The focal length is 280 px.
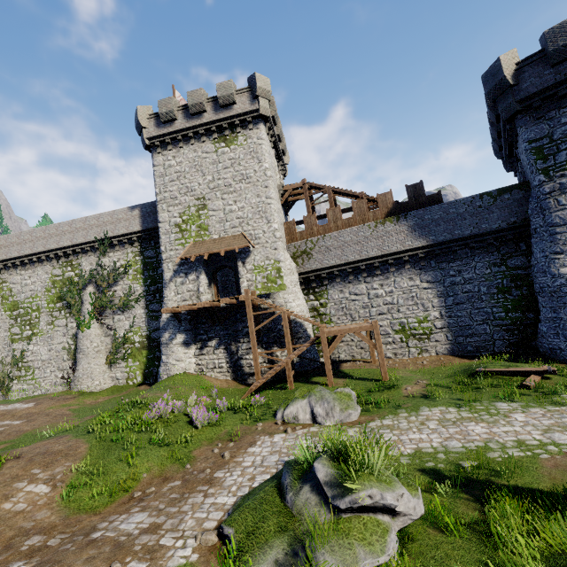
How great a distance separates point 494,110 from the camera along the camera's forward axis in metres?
18.2

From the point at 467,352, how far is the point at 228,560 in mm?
18677

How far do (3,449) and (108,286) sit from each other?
48.6 ft

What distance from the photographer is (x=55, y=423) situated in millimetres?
17656

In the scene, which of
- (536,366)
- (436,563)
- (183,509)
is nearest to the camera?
(436,563)

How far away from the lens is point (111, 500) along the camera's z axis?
26.3 ft

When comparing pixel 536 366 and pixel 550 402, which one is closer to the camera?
pixel 550 402

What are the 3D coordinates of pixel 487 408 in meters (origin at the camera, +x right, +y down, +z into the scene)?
(7.53, 4.62, 10.45)

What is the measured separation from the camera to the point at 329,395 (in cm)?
1220

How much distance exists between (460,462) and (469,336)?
13.2m

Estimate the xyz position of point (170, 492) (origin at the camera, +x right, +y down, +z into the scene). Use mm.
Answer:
(-3219, 5945, 8078)

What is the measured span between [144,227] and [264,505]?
25.6 m

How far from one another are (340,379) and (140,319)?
1883cm

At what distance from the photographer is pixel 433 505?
19.9ft

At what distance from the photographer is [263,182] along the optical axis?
72.1 feet

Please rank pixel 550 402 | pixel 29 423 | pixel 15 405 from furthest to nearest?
pixel 15 405 → pixel 29 423 → pixel 550 402

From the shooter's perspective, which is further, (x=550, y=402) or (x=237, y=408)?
(x=237, y=408)

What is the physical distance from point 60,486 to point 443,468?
424 inches

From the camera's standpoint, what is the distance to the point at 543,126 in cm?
1538

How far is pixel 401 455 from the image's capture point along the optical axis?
822cm

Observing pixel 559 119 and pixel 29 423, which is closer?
pixel 559 119

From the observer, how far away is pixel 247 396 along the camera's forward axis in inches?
679

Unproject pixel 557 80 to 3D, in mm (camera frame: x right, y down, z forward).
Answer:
(14183, -10517, 14664)
